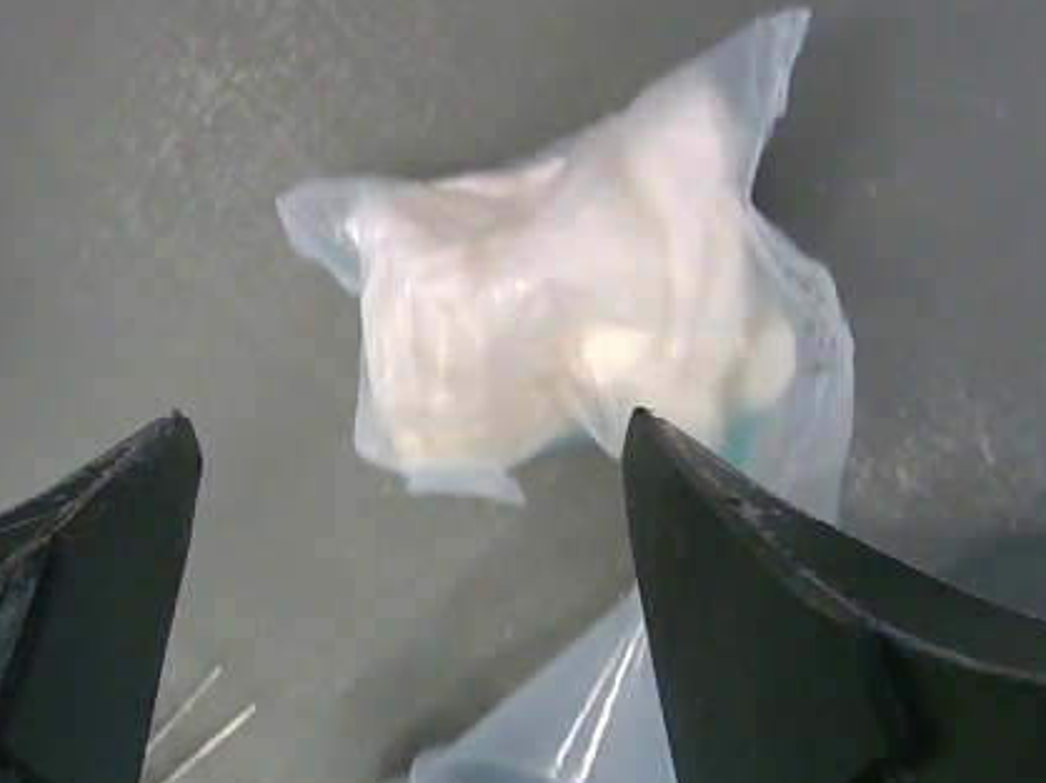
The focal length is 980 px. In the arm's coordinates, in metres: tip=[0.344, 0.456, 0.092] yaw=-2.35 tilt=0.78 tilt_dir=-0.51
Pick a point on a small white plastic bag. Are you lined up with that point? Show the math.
Small white plastic bag: pixel (599, 278)
Spot straight below the gripper: (457, 394)
Error right in the picture ≈ 0.025 m
Error up in the picture ≈ 0.022 m
Picture right, in the arm's axes = (cos(yaw), sin(yaw)) = (cos(-2.35), sin(-2.35)) = (-0.703, -0.711)
Picture up, in the arm's axes = (-sin(yaw), cos(yaw)) = (0.711, -0.703)
Move = error right × picture right + error up × picture up = 0.025 × (-0.703, -0.711) + 0.022 × (0.711, -0.703) = (-0.002, -0.033) m
Goal = tip + move = (0.344, 0.456) + (-0.002, -0.033) = (0.342, 0.423) m
Length of the move = √((-0.002)² + (-0.033)²) = 0.033 m
Lined up (within 0.02 m)? 0.033 ≥ 0.02, so no
